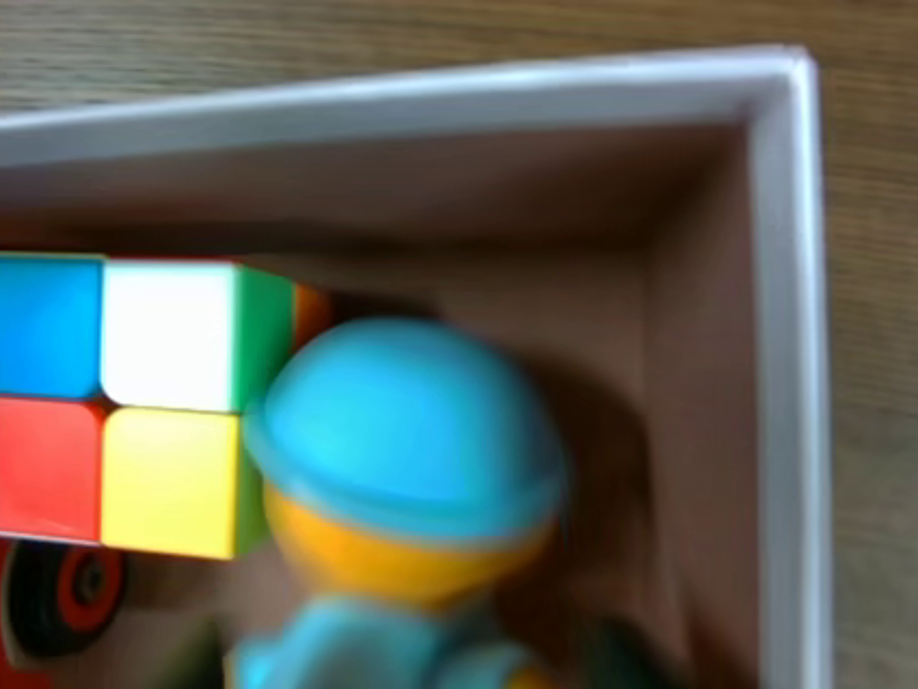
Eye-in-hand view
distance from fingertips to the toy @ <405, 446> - 0.03 m.
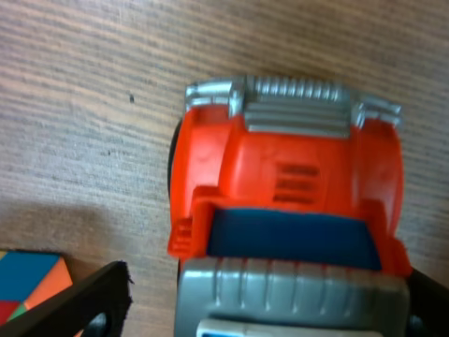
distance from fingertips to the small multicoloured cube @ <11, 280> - 0.10 m.
